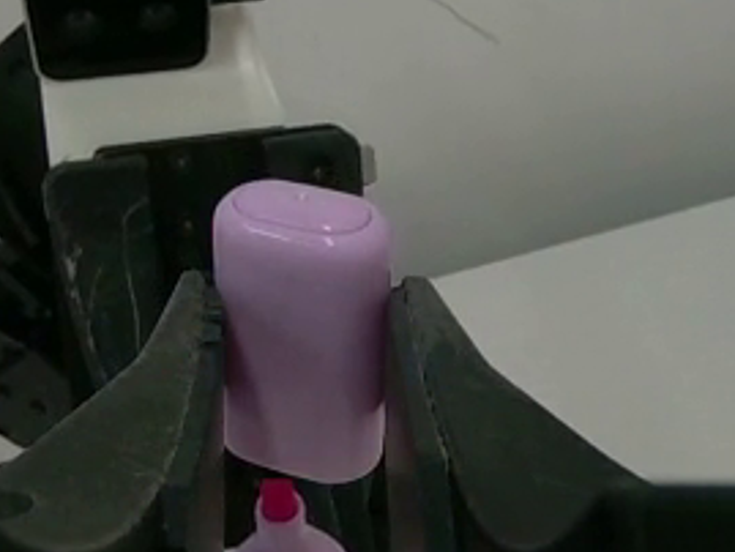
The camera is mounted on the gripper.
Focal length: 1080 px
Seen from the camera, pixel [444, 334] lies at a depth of 0.12 meters.
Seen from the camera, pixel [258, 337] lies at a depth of 0.14 meters.
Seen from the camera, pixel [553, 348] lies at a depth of 0.75 meters.
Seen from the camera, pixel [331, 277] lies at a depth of 0.13 meters.
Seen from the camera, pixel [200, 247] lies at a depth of 0.26 meters.
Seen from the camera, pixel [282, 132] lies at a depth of 0.26 meters.
